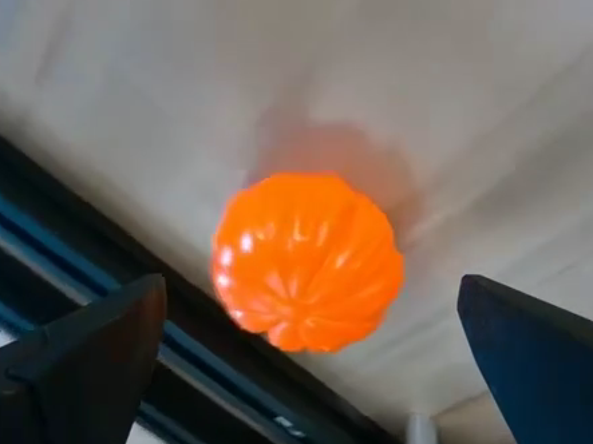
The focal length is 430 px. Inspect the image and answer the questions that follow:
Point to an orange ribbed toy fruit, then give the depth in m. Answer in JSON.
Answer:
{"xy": [307, 278], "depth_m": 0.100}

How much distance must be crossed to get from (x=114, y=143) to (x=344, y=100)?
0.238ft

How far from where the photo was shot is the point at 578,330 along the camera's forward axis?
76 millimetres

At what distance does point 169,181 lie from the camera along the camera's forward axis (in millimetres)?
135

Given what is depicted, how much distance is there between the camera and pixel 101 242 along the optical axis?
14.6cm

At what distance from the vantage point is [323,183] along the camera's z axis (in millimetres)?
106

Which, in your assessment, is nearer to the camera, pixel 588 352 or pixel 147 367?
pixel 588 352

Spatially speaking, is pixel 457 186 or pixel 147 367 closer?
pixel 147 367

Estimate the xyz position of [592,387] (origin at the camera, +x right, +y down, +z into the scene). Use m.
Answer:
(0.047, 0.026, 0.070)

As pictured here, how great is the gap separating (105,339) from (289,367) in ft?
0.329

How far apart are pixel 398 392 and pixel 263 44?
0.421 feet

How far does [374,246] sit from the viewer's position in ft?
0.332

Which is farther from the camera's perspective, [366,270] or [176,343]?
[176,343]

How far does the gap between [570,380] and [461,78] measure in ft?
0.221

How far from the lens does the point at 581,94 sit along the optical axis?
9.9 cm

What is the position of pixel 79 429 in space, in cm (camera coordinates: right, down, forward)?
(-3.5, 3.3, 6.7)

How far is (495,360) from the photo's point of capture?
0.094 meters

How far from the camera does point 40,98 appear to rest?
0.427ft
